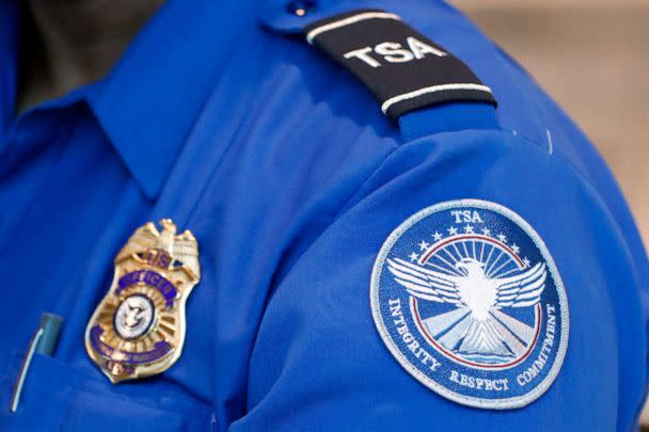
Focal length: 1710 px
- Checking: how far is the gold badge near column 145, row 304 from my camera right now? No need to be exact.
- about 0.74 meters
- What is the depth value of the spot at pixel column 306, row 313? No need to be exact.
- about 0.68 meters
- Does the tsa shoulder patch near column 471, row 304 fall at a range of less than 0.37 meters from the camera? Return a boolean.
- false
- Distance, the gold badge near column 145, row 304 to the tsa shoulder patch near column 471, row 304? No need to be exact.
- about 0.15 meters
- How far is the spot at pixel column 581, row 226 from where the picture was taken? No need to be exact.
- about 0.72 meters
- Tell me the distance between the spot at pixel column 61, row 27 and the spot at pixel column 306, row 313. No need to be exact.
- about 0.28 meters
- What depth would a depth sensor at the camera report for the spot at pixel column 61, row 27? No need to be exact.
- about 0.88 meters
- Tell me if the spot at pixel column 67, row 29 is beyond 0.7 meters from the camera. Return a boolean.
- true
